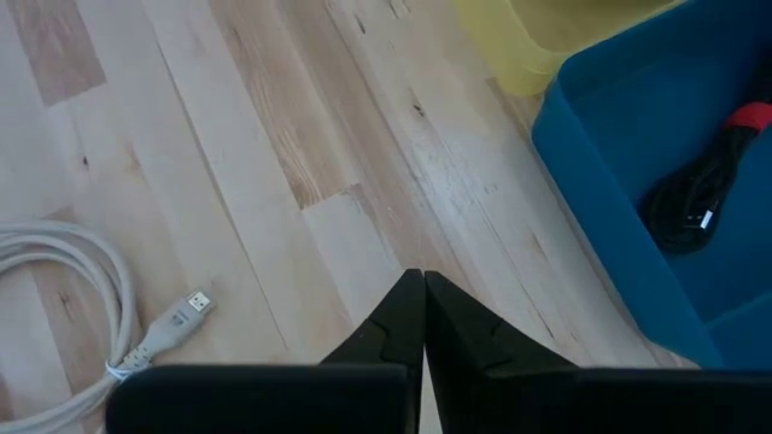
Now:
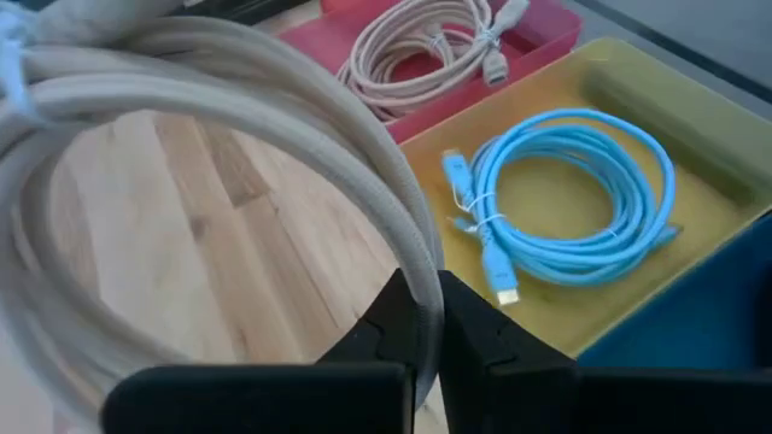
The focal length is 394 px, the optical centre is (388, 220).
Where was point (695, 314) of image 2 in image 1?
[700, 62]
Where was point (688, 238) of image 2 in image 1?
out of view
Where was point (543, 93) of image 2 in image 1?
out of view
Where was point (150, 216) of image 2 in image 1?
out of view
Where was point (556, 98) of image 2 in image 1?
out of view
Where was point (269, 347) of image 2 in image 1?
[265, 47]
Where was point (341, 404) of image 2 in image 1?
on the gripper
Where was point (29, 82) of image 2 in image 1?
out of view
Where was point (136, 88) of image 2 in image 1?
moved
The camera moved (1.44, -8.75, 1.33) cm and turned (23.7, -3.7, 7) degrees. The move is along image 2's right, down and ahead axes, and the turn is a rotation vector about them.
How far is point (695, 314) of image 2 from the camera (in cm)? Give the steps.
In image 1: (700, 62)
Lens distortion: small
With the camera's turn undone = (700, 62) rotated by (-23.7, 3.7, -7) degrees = (700, 193)
Disparity in y = 193 - 314 = -121 px
Pixels from centre = 193 - 220 = -27 px
Depth = (focal length × move down - pixels from centre × move ahead) / disparity = (394 × (-8.75) - (-27) × 1.33) / (-121) = (-3447.5 - (-35.91)) / (-121) = -3411.59 / (-121) = 28.2 cm
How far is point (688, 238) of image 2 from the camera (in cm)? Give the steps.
In image 1: out of view, so can't triangulate
Depth ≈ 30.3 cm
